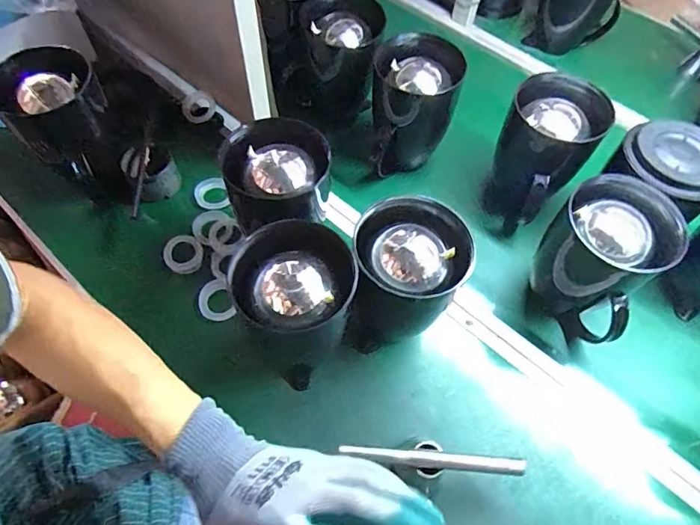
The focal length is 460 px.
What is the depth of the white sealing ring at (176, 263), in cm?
67.1
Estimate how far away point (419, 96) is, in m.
0.653
